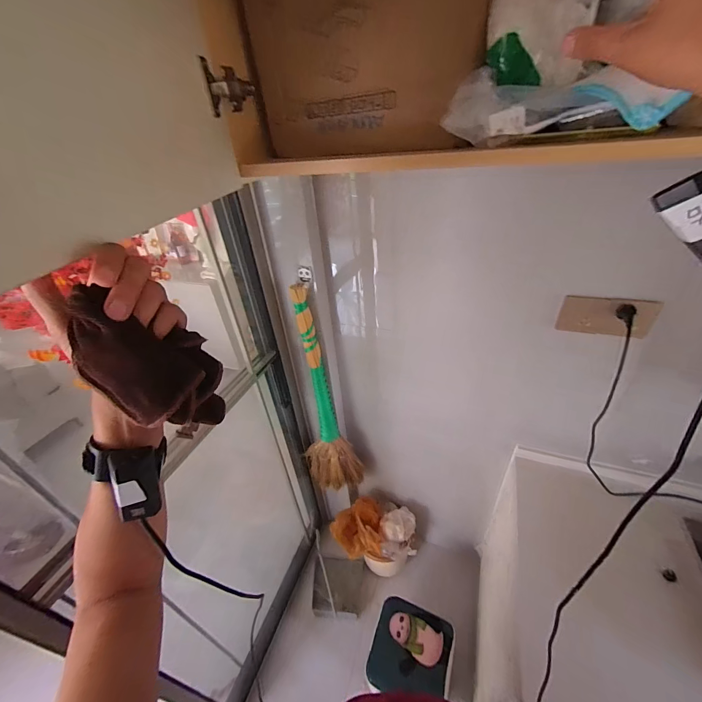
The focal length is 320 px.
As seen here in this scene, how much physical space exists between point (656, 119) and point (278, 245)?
0.77m

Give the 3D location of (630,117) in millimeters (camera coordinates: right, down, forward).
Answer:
(269, -225, 307)

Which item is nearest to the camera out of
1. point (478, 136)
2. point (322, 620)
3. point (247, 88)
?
point (478, 136)

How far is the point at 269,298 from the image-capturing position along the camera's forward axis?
93.7cm

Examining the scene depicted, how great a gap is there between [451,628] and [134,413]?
1352 mm

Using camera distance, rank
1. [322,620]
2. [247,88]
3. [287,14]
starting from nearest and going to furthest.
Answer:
[287,14] → [247,88] → [322,620]

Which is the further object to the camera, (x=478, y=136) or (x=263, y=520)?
(x=263, y=520)

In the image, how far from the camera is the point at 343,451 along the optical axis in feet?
4.04

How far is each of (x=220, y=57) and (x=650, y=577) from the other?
1.33 meters

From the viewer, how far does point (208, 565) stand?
149.5 cm

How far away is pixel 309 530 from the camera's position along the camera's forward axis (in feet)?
4.91

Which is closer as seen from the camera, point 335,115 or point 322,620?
point 335,115

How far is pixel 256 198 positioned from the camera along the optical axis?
0.80 meters

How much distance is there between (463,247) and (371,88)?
0.92 meters

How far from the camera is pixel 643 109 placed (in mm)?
300

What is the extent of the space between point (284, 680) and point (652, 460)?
1464 mm

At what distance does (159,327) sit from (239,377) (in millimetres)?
677

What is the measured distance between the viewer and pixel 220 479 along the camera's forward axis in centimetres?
161.9

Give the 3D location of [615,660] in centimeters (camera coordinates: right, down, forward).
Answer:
(50.6, 59.2, 60.9)

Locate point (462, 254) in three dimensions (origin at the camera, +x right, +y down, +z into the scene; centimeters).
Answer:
(44.1, -38.2, 126.0)

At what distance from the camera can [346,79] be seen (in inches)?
16.89

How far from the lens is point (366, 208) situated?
1.58 metres

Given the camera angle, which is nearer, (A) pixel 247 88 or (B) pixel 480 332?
(A) pixel 247 88
